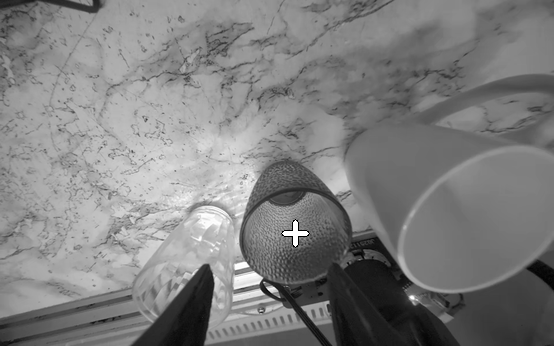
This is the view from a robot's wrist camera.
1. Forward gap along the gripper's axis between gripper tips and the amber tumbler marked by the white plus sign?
62 mm
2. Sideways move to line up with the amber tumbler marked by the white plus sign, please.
24 mm to the right
